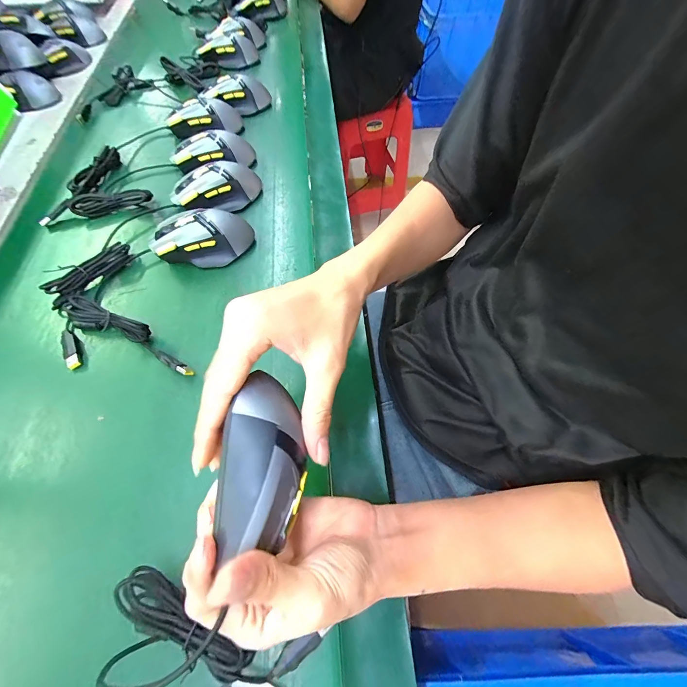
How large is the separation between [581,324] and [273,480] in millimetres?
236

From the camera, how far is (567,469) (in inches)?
11.92

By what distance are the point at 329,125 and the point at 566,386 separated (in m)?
0.54

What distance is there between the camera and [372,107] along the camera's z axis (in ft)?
3.28

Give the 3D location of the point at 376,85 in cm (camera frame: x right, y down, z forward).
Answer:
(9.7, -76.0, 93.3)

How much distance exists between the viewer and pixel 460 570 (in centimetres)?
21.9

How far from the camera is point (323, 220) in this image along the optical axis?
0.43 meters

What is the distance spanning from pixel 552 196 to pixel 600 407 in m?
0.17

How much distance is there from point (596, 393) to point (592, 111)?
0.19 meters

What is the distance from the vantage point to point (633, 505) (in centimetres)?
23.3

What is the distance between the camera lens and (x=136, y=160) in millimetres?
482

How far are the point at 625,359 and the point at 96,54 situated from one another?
1.00 metres

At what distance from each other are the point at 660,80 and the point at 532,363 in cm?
20.1

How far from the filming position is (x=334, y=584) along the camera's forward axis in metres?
0.17

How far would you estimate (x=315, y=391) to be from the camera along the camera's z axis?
195 mm

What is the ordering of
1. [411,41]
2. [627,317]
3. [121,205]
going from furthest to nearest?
[411,41]
[121,205]
[627,317]

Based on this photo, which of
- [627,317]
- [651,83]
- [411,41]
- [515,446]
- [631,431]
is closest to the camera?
[651,83]

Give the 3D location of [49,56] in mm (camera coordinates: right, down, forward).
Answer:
(-511, -499, 550)

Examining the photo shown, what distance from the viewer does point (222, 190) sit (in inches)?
16.56

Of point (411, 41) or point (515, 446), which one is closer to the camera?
point (515, 446)

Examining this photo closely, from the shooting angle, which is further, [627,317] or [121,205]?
[121,205]

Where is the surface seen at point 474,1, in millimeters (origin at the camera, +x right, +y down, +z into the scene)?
(637, -1664, 1540)

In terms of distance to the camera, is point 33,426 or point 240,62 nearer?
point 33,426
